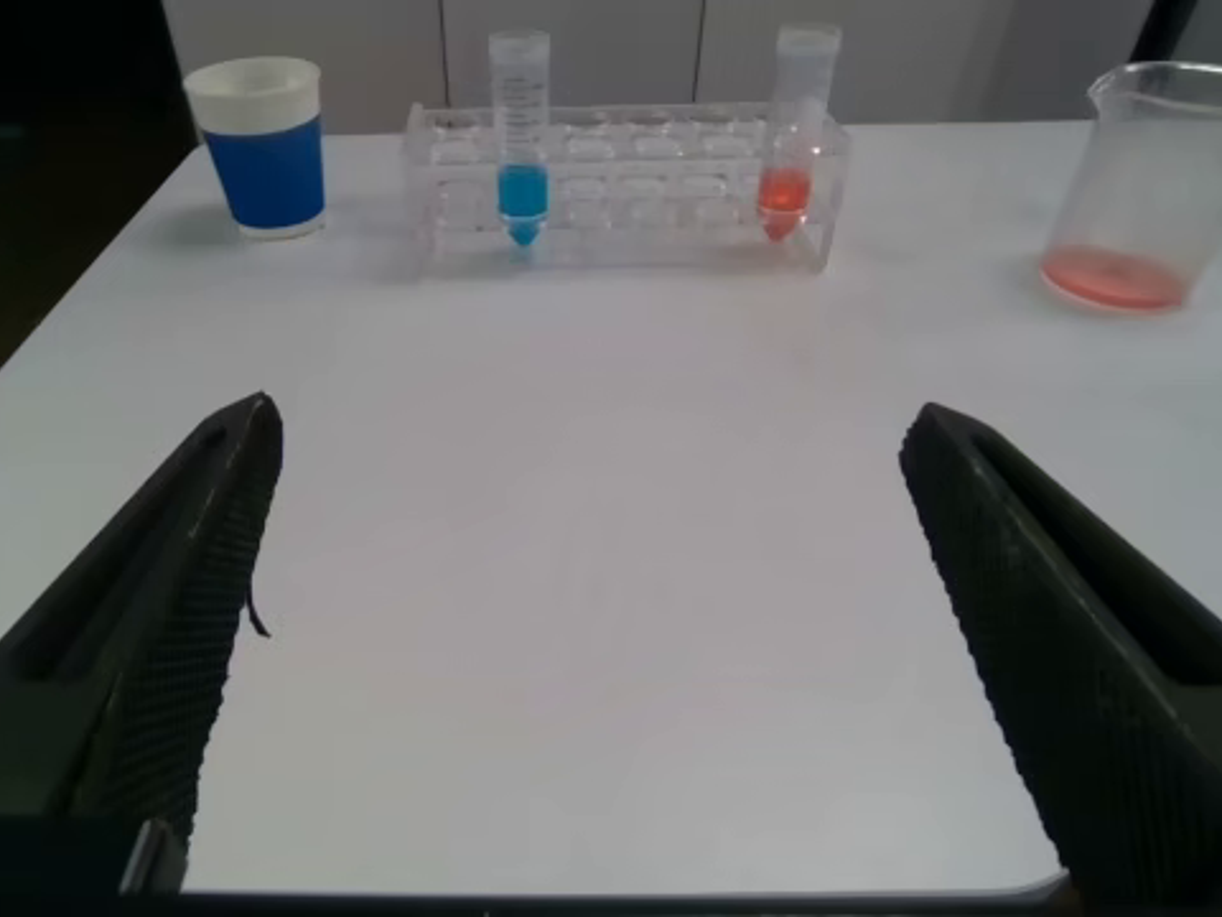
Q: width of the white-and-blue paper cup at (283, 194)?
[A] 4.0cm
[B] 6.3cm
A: B
